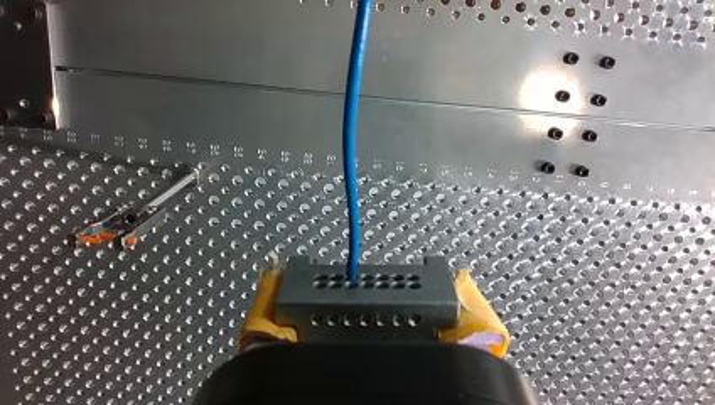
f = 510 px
As for point (467, 48) and the orange-tipped clip at pixel (108, 230), the farther away is point (467, 48).
The z-distance from the camera to point (225, 208) is 0.451 m.
Point (132, 56) and the orange-tipped clip at pixel (108, 230) are 0.182 m apart.
